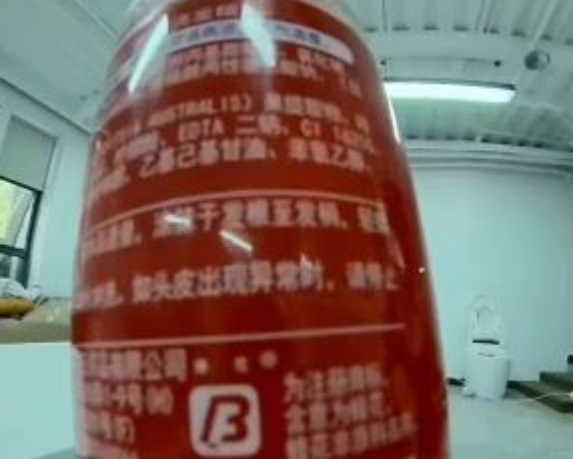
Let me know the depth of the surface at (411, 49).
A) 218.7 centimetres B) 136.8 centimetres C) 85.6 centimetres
A
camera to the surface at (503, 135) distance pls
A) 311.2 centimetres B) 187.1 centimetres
A
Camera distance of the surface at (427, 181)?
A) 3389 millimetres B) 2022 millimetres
A
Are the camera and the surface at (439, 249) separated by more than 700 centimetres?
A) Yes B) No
B
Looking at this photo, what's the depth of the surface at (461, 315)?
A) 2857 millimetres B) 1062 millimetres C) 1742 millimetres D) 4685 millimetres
A
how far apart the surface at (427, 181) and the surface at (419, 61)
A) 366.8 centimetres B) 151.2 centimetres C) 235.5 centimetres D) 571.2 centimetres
B
